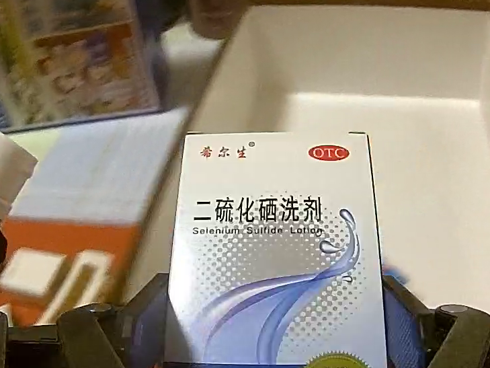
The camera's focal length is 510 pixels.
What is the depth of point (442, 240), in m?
0.38
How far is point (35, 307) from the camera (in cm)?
36.8
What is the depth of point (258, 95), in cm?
53.8
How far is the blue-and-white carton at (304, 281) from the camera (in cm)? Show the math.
True size ≈ 5.5 cm
Edges: (170, 275), (381, 285)
Apparent size = √((381 − 170)² + (285 − 275)²) = 211 px
Distance from the camera = focal length × true size ÷ apparent size = 510 × 5.5 ÷ 211 = 13.3 cm
